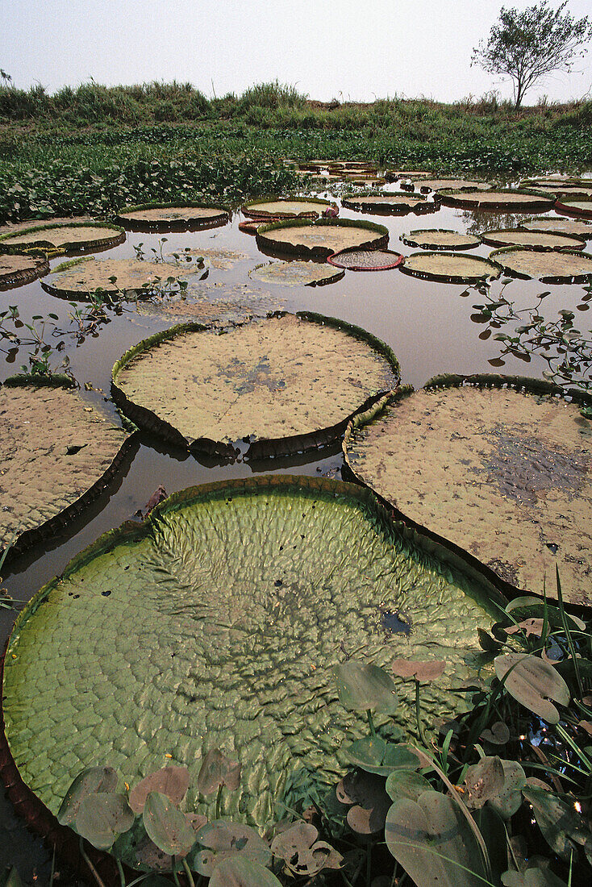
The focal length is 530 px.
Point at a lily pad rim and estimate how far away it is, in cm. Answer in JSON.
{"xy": [450, 276], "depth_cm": 474.8}
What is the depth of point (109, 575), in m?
1.942
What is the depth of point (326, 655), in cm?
166.7
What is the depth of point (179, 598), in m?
1.838
